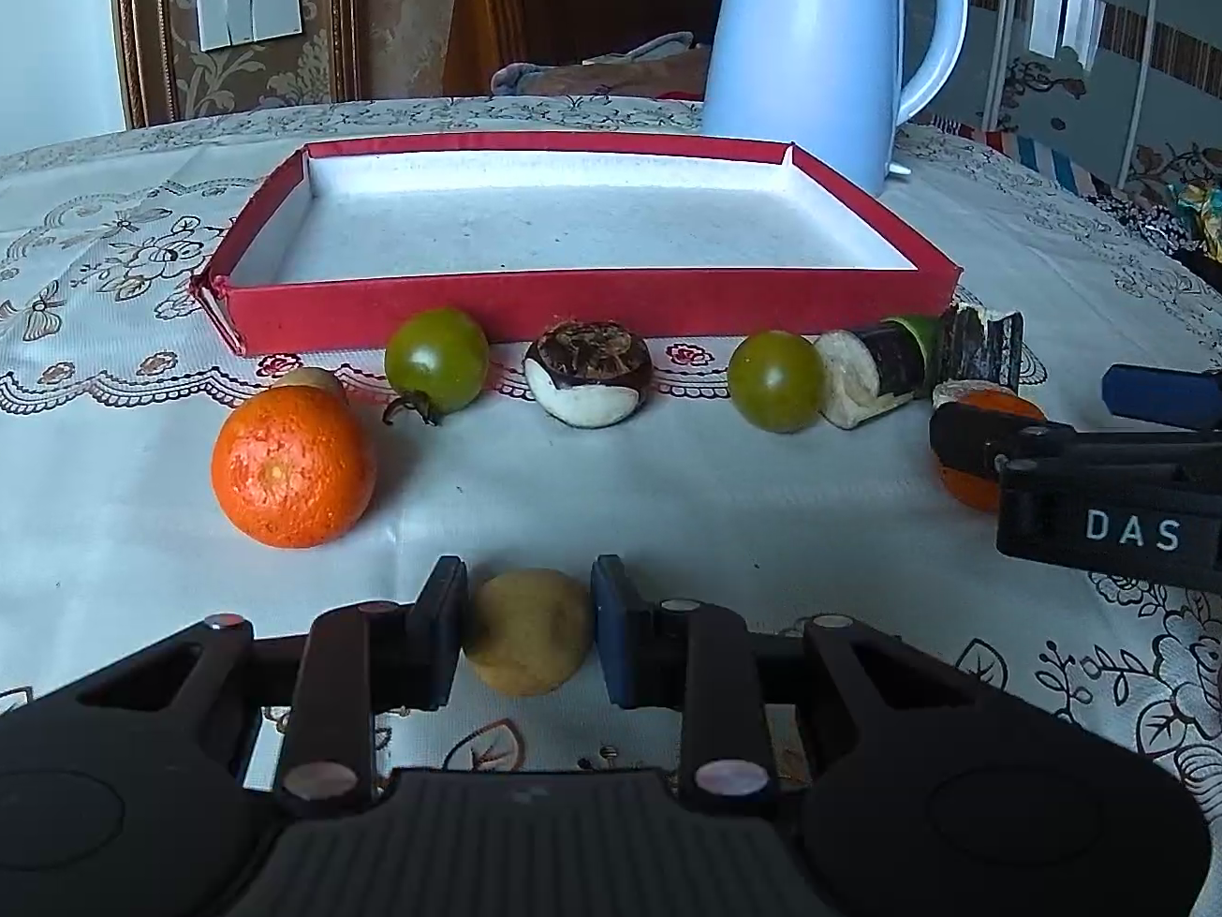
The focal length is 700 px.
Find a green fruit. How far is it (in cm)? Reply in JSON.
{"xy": [776, 377], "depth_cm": 21.6}
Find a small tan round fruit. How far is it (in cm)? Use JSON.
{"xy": [526, 643], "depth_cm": 13.3}
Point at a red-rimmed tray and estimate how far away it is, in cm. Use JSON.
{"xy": [522, 229], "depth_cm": 35.8}
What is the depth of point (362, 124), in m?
0.561
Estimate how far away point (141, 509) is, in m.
0.188
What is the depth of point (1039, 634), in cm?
14.9
